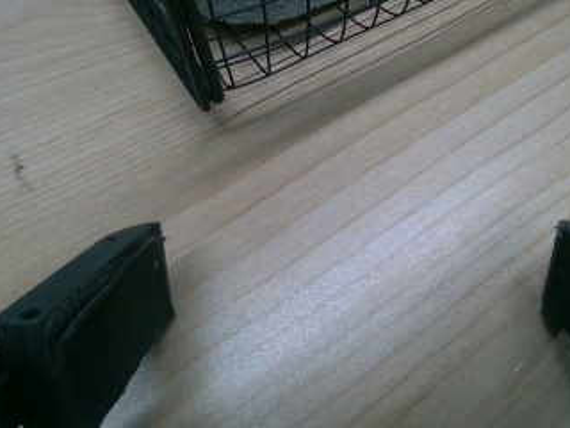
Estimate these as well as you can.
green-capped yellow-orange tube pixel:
Not found
point (260, 255) depth from viewpoint:
106 millimeters
point (328, 332) depth value:
95 millimeters
